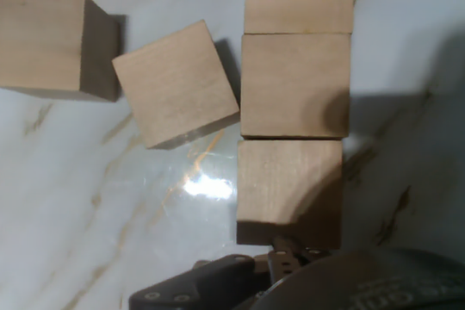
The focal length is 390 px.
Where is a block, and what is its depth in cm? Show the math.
Pixel: (289, 188)
Edge pixels: (238, 194), (341, 194)
Span in the image = 341 - 238 = 103 px
True span ≈ 5.8 cm
Depth = focal length · true span / span in the image = 390 · 5.8 / 103 = 22.0 cm
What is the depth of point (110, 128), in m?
0.29
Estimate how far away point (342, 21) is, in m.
0.22
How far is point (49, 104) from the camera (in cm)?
29.9
